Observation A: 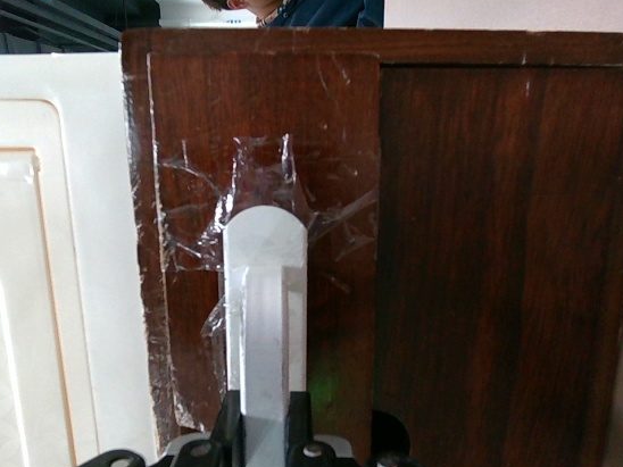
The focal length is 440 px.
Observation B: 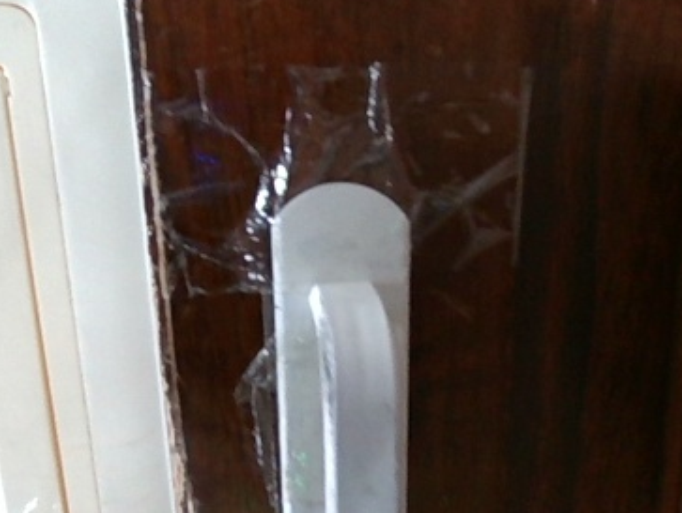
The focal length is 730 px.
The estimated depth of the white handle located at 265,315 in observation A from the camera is 13.8cm.
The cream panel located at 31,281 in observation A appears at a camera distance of 18.5cm.
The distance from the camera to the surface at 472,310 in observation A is 18.8cm.
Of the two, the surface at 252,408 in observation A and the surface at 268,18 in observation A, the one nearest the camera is the surface at 252,408 in observation A.
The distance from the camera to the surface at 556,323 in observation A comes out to 19.2cm.
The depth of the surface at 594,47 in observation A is 17.6cm.
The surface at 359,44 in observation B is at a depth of 15.5cm.
